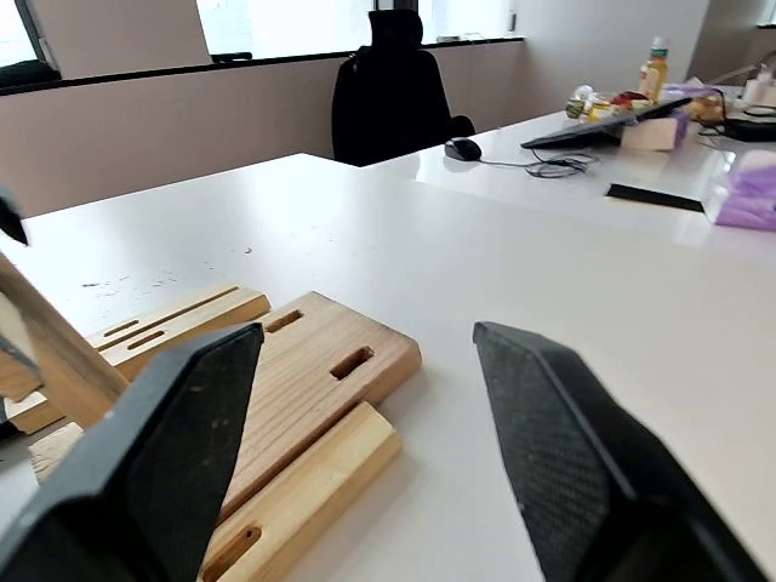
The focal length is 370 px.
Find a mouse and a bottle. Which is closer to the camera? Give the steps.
Mouse: pixel (464, 150), depth ≈ 81.1 cm
Bottle: pixel (656, 67), depth ≈ 100.4 cm
Comparison: 81.1 < 100.4
Closer: mouse
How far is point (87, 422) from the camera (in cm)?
16.7
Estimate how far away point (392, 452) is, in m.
0.228
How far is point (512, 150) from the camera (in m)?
0.847
